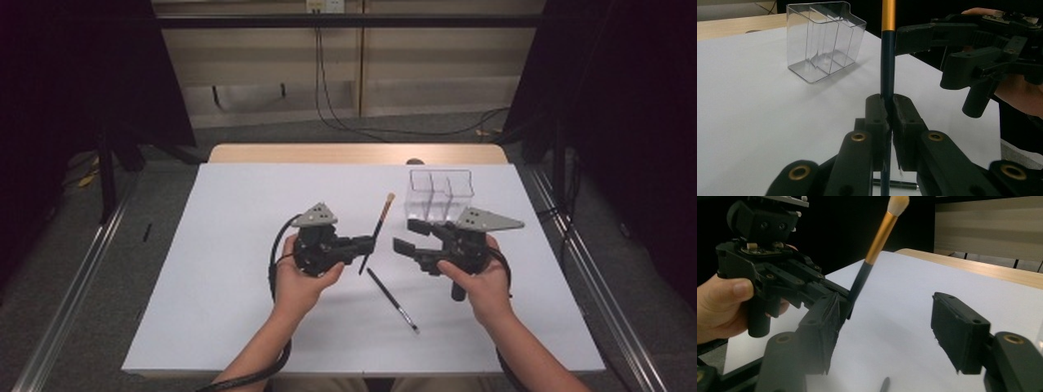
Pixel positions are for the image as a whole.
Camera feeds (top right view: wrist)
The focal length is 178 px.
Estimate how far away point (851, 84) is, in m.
0.313
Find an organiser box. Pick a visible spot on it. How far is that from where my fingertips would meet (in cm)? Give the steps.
Where the fingertips would meet: at (885, 110), depth ≈ 11.4 cm
Organiser box: at (824, 38), depth ≈ 24.8 cm
Ahead = object depth - fingertip depth = 24.8 - 11.4 = 13.4 cm
Right of the fingertips ≈ -7.3 cm
Down from the fingertips ≈ -9.1 cm
Total distance = √(ahead² + right² + down²) = √(13.4² + (-7.3)² + (-9.1)²) = 17.8 cm
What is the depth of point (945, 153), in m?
0.047
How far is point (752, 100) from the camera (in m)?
0.228
